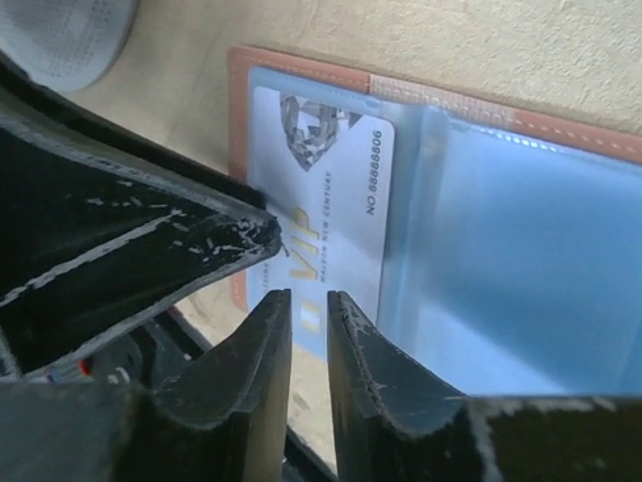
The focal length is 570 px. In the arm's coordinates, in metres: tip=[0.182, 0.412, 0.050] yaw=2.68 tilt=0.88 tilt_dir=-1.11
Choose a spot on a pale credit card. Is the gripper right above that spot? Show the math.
Pale credit card: at (321, 146)
Spot straight below the gripper: (384, 269)
Offset right in the picture ≈ -0.025 m
Offset up in the picture ≈ 0.034 m
Picture right, in the arm's axes = (cos(yaw), sin(yaw)) = (cos(2.68), sin(2.68)) = (-0.895, 0.445)
Picture up, in the arm's axes = (-sin(yaw), cos(yaw)) = (-0.445, -0.895)
Move = offset right × picture right + offset up × picture up = -0.025 × (-0.895, 0.445) + 0.034 × (-0.445, -0.895) = (0.007, -0.042) m
New position = tip + move = (0.182, 0.412) + (0.007, -0.042) = (0.189, 0.370) m
Distance to move = √(0.007² + (-0.042)²) = 0.043 m
Lined up (within 0.02 m)? 0.043 ≥ 0.02, so no
